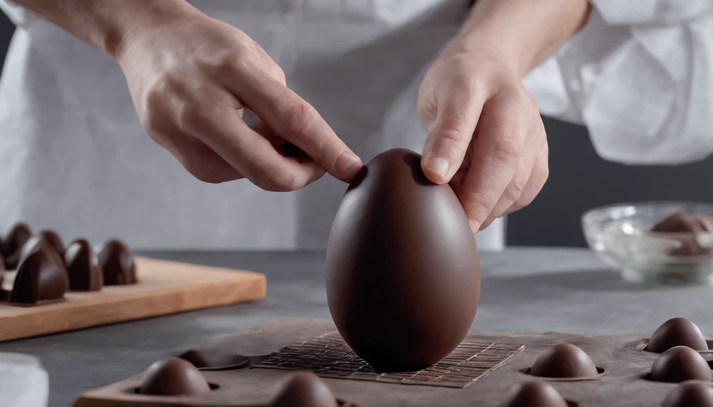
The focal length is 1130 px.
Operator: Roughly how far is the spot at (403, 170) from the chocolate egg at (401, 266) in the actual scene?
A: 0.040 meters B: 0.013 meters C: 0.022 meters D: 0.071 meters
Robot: D
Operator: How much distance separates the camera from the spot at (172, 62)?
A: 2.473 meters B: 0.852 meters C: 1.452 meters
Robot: B
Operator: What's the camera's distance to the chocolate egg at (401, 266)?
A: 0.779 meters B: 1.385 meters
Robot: A
